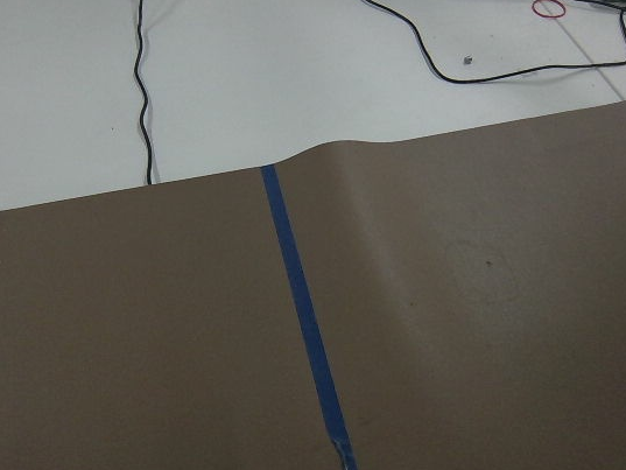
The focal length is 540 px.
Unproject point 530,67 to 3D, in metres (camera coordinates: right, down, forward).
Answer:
(0.250, -0.193, 0.627)

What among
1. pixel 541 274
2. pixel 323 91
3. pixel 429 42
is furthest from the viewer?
pixel 429 42

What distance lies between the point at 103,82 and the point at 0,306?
1.166ft

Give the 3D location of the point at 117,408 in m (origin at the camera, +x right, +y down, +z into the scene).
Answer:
(-0.106, 0.094, 0.291)

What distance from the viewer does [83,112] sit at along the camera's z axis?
0.579 meters

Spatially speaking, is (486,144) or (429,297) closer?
(429,297)

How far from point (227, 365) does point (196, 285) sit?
5.8cm

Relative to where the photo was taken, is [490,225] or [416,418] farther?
[490,225]

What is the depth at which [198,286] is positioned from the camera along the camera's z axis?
0.335 m

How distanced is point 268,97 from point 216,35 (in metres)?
0.130

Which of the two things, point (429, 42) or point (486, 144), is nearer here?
point (486, 144)

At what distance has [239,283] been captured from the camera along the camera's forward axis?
0.336m

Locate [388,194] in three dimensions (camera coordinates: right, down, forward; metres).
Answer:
(0.053, -0.028, 0.377)

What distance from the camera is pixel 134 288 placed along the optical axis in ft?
1.097

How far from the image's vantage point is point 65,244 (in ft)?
1.161

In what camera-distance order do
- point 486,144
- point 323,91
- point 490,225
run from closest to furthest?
point 490,225 → point 486,144 → point 323,91

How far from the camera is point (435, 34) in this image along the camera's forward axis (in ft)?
2.178

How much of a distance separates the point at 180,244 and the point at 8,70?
1.366 feet

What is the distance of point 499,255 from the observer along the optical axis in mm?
347

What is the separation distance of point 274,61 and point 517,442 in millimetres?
493

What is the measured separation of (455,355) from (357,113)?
1.109ft

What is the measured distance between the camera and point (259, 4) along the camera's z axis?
69.9cm

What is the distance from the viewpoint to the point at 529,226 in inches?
14.22
